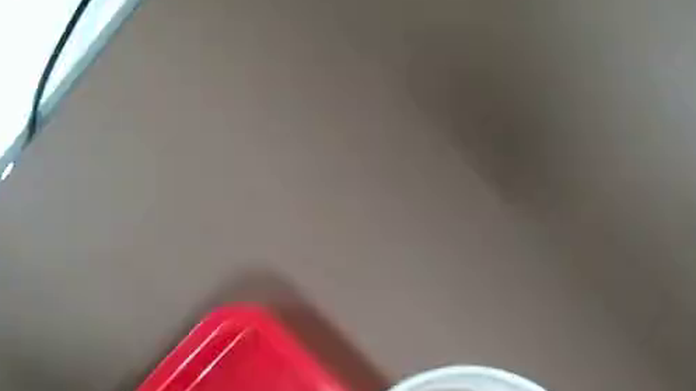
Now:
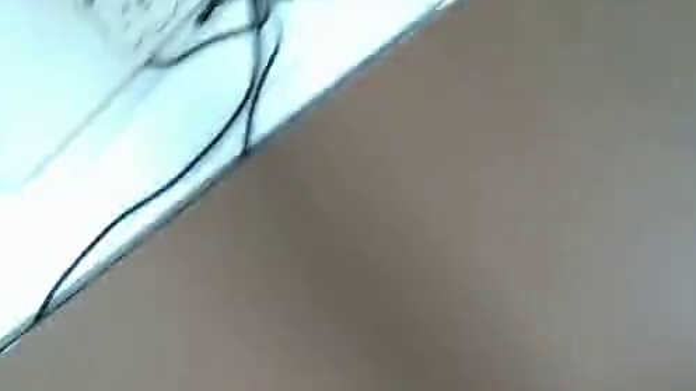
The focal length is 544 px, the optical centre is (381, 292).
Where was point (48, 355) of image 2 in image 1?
[56, 174]
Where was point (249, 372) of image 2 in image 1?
[298, 159]
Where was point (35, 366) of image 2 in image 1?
[45, 189]
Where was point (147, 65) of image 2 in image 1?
out of view
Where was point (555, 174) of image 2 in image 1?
out of view
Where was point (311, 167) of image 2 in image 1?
out of view
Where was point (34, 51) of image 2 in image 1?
out of view
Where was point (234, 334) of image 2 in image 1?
[271, 114]
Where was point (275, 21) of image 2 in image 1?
out of view
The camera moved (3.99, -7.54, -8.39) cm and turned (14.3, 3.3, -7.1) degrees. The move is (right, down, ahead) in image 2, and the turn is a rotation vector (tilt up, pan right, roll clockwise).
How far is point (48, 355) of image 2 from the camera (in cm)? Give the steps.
Match in image 1: (56, 174)
Lens distortion: small
With the camera's turn undone = (56, 174) rotated by (-14.3, -3.3, 7.1) degrees = (32, 268)
Shift in y = 268 - 355 = -87 px
Pixels from centre = 268 - 292 = -24 px
Depth = (focal length × move down - pixels from centre × move ahead) / shift = (544 × (-7.54) - (-24) × (-8.39)) / (-87) = (-4101.76 - 201.36) / (-87) = -4303.12 / (-87) = 49.5 cm
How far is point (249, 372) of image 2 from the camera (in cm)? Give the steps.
Match in image 1: (298, 159)
Lens distortion: small
With the camera's turn undone = (298, 159) rotated by (-14.3, -3.3, 7.1) degrees = (277, 286)
Shift in y = 286 - 372 = -86 px
Pixels from centre = 286 - 292 = -6 px
Depth = (focal length × move down - pixels from centre × move ahead) / shift = (544 × (-7.54) - (-6) × (-8.39)) / (-86) = (-4101.76 - 50.34) / (-86) = -4152.1 / (-86) = 48.3 cm
